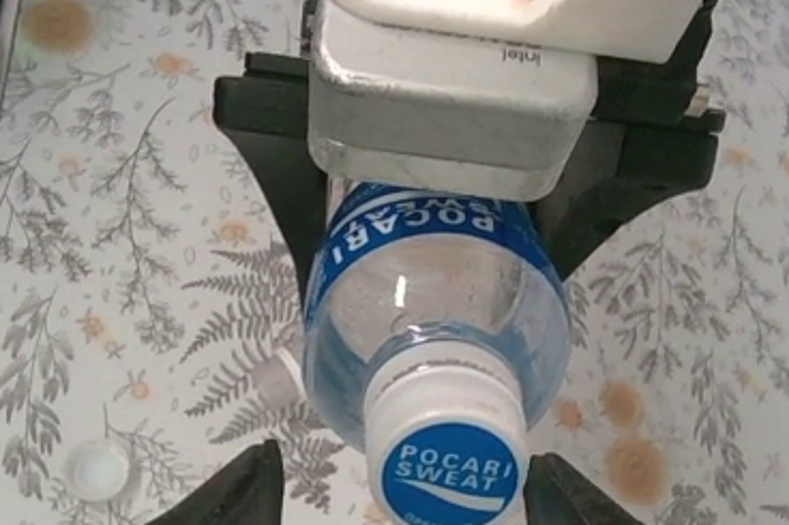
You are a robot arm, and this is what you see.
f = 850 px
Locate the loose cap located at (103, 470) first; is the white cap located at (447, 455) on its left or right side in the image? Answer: right
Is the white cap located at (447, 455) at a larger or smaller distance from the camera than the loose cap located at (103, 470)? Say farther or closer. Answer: closer
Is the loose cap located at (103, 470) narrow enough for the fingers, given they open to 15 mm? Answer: Nope.
